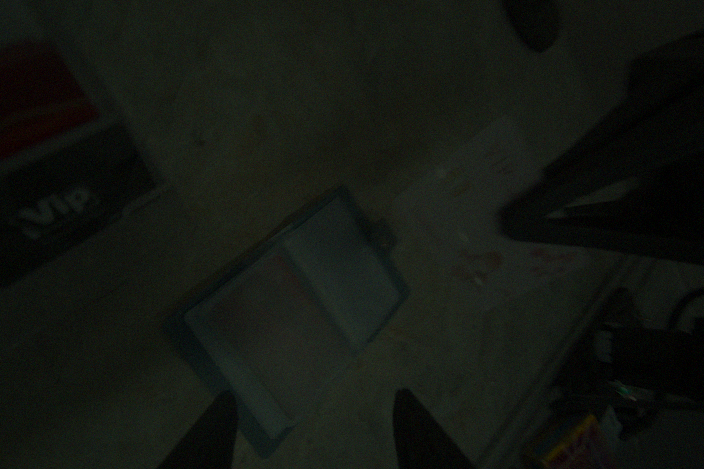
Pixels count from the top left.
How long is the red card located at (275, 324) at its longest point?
88 mm.
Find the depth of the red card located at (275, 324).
178 mm.
